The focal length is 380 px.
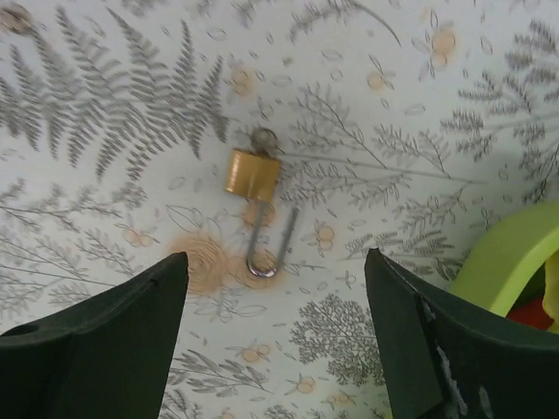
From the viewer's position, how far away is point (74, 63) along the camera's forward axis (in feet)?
0.731

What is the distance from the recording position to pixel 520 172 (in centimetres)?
22.9

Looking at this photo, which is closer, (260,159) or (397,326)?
(397,326)

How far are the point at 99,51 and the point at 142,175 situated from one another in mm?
76

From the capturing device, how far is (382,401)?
0.909 ft

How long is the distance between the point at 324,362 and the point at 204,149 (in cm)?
17.1

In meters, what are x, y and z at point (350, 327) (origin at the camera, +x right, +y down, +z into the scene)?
(0.049, 0.082, 0.262)

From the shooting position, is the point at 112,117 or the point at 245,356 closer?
the point at 112,117

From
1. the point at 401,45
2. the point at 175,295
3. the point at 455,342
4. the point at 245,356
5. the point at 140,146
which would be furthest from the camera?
the point at 245,356

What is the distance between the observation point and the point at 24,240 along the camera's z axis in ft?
0.836

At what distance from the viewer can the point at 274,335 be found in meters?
0.266

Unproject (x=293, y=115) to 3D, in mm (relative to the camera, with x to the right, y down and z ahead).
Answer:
(9, -56, 225)

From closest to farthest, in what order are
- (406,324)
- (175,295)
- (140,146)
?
1. (406,324)
2. (175,295)
3. (140,146)

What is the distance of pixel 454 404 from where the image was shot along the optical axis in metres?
0.074

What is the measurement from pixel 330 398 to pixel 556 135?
9.09 inches

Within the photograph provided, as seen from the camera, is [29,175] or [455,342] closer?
[455,342]

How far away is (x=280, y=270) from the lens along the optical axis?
9.94 inches

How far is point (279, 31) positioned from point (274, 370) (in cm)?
22.7

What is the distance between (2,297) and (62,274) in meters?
0.051

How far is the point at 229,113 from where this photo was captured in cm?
22.7

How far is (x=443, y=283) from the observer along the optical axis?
250 mm

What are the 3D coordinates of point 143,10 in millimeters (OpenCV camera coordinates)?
(-77, -113, 213)

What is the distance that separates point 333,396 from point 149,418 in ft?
0.664
